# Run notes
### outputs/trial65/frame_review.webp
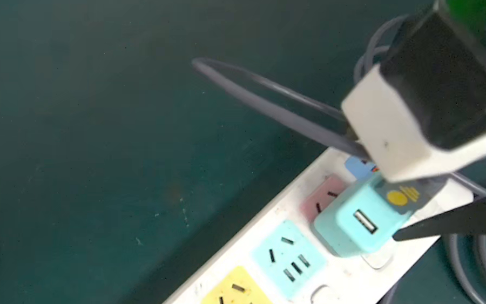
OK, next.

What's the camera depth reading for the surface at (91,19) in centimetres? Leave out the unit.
30.3

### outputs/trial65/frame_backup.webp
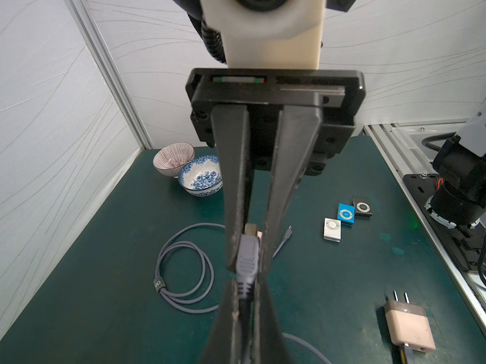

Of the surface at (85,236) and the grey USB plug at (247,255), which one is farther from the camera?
surface at (85,236)

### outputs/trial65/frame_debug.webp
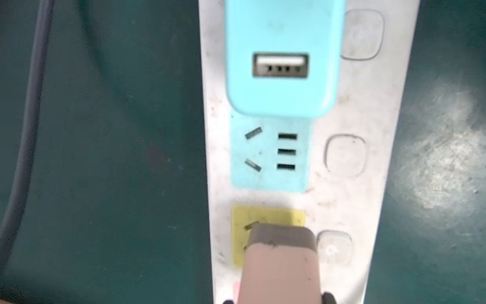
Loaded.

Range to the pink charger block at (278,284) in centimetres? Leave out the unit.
8.0

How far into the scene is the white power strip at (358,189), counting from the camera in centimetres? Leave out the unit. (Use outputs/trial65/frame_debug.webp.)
10.5

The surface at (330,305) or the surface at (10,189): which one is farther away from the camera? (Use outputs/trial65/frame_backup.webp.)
surface at (10,189)

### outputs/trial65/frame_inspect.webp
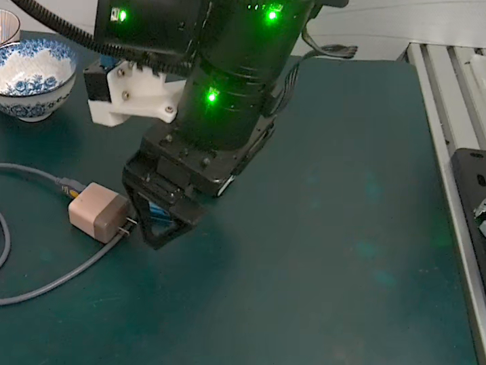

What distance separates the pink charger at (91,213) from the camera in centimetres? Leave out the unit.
39.2

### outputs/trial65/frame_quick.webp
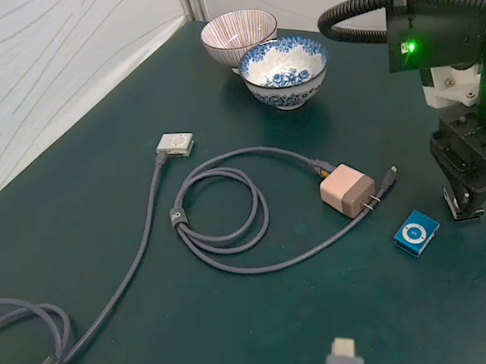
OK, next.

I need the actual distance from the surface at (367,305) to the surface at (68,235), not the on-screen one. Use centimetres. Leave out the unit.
33.6

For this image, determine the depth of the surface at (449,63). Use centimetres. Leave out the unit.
24.7

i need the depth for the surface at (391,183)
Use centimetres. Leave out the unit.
42.5

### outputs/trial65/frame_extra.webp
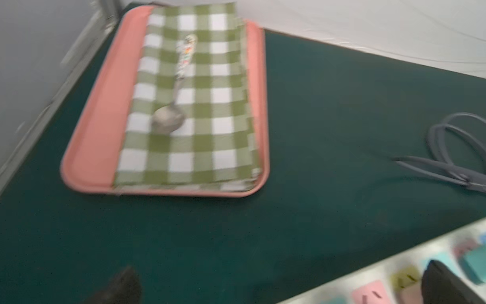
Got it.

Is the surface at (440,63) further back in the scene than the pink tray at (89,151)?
yep

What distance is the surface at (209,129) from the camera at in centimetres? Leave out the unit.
34.3

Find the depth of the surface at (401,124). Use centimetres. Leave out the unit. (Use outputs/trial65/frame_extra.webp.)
39.0

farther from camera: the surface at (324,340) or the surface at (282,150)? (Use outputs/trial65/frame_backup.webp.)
surface at (324,340)

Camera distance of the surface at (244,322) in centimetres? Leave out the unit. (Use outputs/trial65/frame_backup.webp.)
8.1

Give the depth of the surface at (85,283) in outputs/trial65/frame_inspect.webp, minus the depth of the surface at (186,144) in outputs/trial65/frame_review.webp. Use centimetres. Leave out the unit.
8.6

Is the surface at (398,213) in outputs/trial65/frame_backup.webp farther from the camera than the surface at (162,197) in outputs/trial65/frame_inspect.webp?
yep

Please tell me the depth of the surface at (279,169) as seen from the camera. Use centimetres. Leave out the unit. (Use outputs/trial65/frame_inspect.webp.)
51.0

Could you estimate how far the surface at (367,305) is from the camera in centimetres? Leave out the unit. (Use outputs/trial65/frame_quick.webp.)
34.4

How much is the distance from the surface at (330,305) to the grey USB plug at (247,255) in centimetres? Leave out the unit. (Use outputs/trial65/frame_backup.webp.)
29.5

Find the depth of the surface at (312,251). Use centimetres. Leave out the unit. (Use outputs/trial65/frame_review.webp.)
24.3

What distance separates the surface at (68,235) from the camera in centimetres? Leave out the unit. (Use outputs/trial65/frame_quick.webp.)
49.7

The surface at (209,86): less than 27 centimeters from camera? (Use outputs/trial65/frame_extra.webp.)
nope

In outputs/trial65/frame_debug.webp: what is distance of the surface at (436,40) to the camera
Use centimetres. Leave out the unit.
11.0

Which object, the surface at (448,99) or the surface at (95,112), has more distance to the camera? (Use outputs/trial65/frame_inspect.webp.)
surface at (448,99)

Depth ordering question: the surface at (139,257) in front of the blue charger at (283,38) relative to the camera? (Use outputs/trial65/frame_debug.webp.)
nope

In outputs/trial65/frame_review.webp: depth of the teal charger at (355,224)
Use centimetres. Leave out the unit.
20.5

